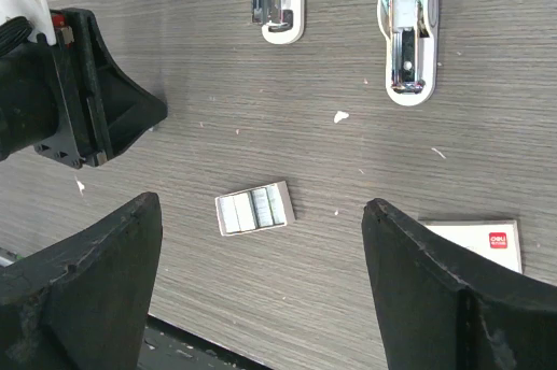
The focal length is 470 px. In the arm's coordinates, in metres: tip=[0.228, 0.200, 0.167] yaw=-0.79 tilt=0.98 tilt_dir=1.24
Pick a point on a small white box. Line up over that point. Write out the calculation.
Small white box: pixel (251, 210)
Going straight down, the gripper lands at: (407, 174)
Gap right in the picture ≈ -0.107 m
Gap up in the picture ≈ -0.029 m
Picture right, in the arm's axes = (cos(yaw), sin(yaw)) = (cos(-0.79), sin(-0.79)) = (0.704, -0.710)
Picture up, in the arm's axes = (-sin(yaw), cos(yaw)) = (0.710, 0.704)
Move = gap right × picture right + gap up × picture up = -0.107 × (0.704, -0.710) + (-0.029) × (0.710, 0.704) = (-0.096, 0.056) m
New position = tip + move = (0.228, 0.200) + (-0.096, 0.056) = (0.132, 0.256) m
Distance to move = √((-0.096)² + 0.056²) = 0.111 m
Lined up already (within 0.02 m)? 0.111 ≥ 0.02, so no
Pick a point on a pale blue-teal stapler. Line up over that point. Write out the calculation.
Pale blue-teal stapler: pixel (407, 1)
Going straight down, the gripper lands at: (407, 174)
Gap right in the picture ≈ 0.007 m
Gap up in the picture ≈ 0.095 m
Picture right, in the arm's axes = (cos(yaw), sin(yaw)) = (cos(-0.79), sin(-0.79)) = (0.704, -0.710)
Picture up, in the arm's axes = (-sin(yaw), cos(yaw)) = (0.710, 0.704)
Move = gap right × picture right + gap up × picture up = 0.007 × (0.704, -0.710) + 0.095 × (0.710, 0.704) = (0.072, 0.062) m
New position = tip + move = (0.228, 0.200) + (0.072, 0.062) = (0.300, 0.262) m
Distance to move = √(0.072² + 0.062²) = 0.095 m
Lined up already (within 0.02 m)? 0.095 ≥ 0.02, so no
